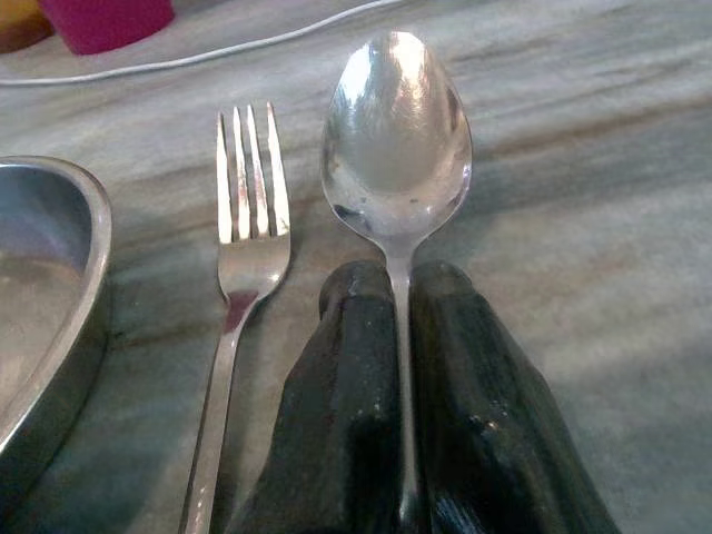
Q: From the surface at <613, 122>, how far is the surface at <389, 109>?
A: Roughly 7.3 cm.
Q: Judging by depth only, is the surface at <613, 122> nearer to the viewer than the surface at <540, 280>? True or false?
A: False.
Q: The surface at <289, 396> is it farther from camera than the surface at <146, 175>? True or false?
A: False.
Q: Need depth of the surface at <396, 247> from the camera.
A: Roughly 11.8 cm.
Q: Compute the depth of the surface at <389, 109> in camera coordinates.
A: Roughly 12.5 cm.
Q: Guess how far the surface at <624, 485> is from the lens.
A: Roughly 7.4 cm.
